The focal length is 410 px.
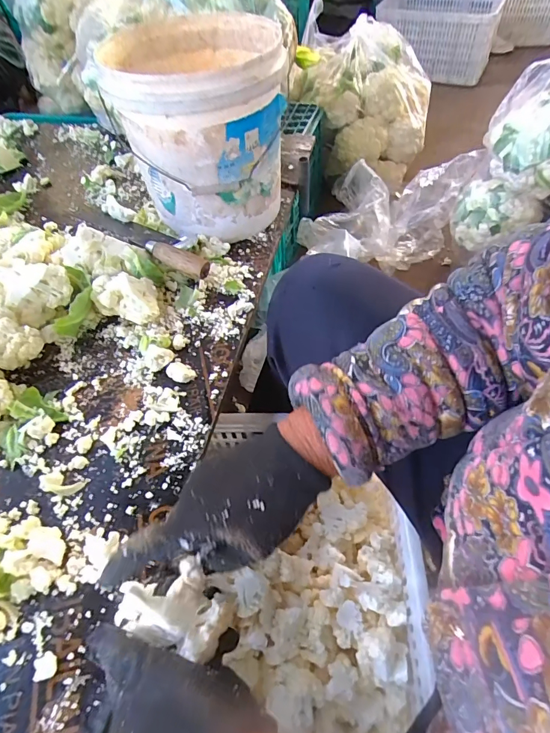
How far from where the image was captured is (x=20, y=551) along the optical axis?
0.400 m

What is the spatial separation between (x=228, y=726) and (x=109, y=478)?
282 mm

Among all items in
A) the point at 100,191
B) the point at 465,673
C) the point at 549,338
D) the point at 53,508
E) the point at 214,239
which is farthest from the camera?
the point at 100,191

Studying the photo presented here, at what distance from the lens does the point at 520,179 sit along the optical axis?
0.813 m

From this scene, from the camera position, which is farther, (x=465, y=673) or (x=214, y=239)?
(x=214, y=239)

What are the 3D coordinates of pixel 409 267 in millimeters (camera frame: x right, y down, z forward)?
(368, -272, 1114)

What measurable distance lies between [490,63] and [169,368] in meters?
2.527

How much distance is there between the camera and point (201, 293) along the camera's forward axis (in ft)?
2.038

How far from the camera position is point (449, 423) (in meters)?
0.314

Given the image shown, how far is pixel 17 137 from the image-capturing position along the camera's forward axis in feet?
3.133

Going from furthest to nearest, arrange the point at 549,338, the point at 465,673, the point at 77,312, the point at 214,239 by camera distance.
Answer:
the point at 214,239
the point at 77,312
the point at 549,338
the point at 465,673

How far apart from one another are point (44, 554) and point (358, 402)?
13.65 inches

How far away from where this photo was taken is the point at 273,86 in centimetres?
52.6

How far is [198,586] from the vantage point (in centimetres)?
32.0

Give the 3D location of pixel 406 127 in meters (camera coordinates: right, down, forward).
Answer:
(0.399, -0.730, 1.227)

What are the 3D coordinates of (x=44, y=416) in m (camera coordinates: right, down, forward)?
(-0.280, 0.060, 0.497)

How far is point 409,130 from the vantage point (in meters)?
1.231

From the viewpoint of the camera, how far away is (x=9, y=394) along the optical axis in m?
0.510

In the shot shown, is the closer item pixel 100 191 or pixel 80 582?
pixel 80 582

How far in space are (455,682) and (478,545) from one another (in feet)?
0.257

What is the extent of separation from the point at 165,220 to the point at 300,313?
1.233 feet

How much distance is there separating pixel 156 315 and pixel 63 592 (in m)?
0.335

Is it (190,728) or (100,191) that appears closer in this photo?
(190,728)
